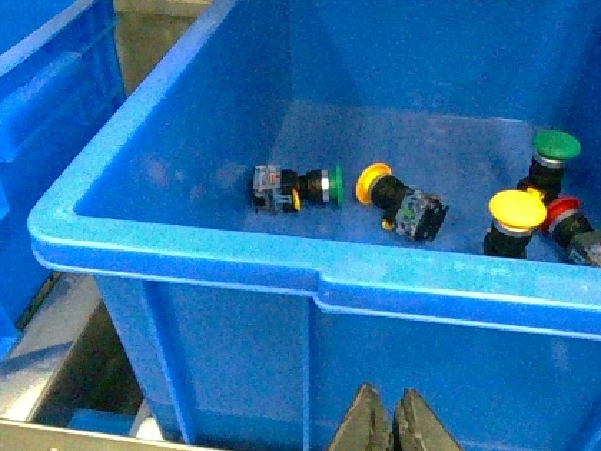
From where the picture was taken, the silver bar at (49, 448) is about 30.7 cm away.
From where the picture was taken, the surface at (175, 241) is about 20.9 cm away.
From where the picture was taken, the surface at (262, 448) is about 30.7 cm away.
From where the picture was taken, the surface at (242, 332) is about 24.0 cm away.
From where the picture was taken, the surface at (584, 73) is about 58.0 cm away.
